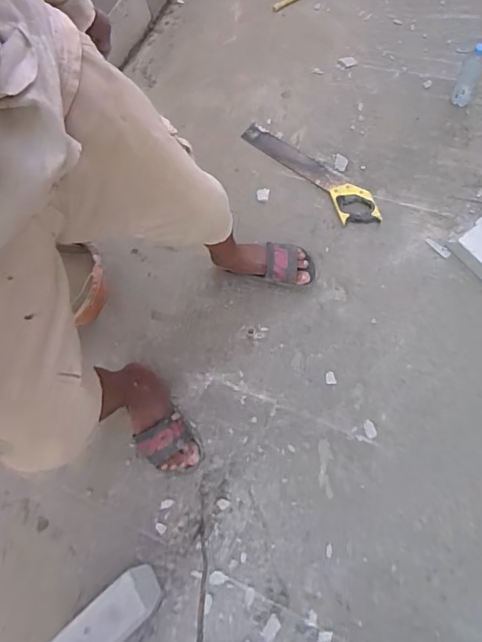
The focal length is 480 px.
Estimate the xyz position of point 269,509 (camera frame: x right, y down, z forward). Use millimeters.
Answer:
(85, 364, 1265)

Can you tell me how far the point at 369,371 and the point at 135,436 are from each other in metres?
0.574

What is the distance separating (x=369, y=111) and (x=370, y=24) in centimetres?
41.6

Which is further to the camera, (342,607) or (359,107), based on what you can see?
(359,107)

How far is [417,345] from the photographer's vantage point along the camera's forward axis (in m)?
1.257

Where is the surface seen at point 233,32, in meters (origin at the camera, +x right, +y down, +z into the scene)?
(-0.022, -1.095, 1.577)

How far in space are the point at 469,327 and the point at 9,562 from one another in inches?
46.22

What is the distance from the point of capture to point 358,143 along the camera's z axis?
1.409 metres

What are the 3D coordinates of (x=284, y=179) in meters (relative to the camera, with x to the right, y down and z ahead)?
(0.146, -0.454, 1.417)

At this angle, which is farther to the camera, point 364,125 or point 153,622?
point 364,125

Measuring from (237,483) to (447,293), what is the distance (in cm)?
68.1

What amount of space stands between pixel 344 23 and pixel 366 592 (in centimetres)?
164.0

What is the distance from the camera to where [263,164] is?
4.714 ft

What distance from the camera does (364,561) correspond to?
1.224 m

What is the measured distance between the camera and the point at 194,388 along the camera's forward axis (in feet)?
4.403

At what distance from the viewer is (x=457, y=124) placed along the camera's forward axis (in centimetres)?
137.8

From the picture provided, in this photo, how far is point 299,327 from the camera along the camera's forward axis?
1.323m

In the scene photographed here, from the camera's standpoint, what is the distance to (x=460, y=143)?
53.76 inches

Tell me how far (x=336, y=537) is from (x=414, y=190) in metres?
0.878

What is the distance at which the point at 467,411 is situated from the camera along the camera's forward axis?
3.963 feet

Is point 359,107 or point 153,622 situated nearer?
point 153,622
